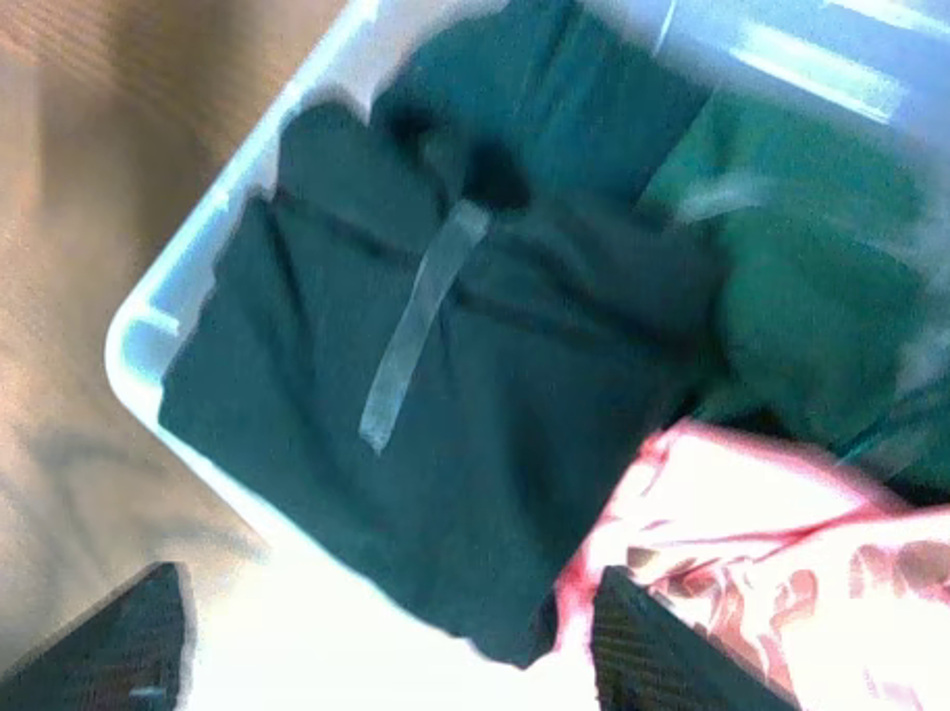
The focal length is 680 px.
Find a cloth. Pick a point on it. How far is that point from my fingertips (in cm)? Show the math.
Where the fingertips would meet: pixel (387, 619), depth ≈ 9.5 cm
Cloth: pixel (458, 512), depth ≈ 21.9 cm
Ahead = object depth - fingertip depth = 21.9 - 9.5 = 12.4 cm
Right of the fingertips ≈ 2.3 cm
Down from the fingertips ≈ 1.1 cm
Distance = sqrt(ahead^2 + right^2 + down^2) = sqrt(12.4^2 + 2.3^2 + 1.1^2) = 12.7 cm
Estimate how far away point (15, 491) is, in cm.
43.4
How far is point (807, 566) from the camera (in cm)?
19.2
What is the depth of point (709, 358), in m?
0.209
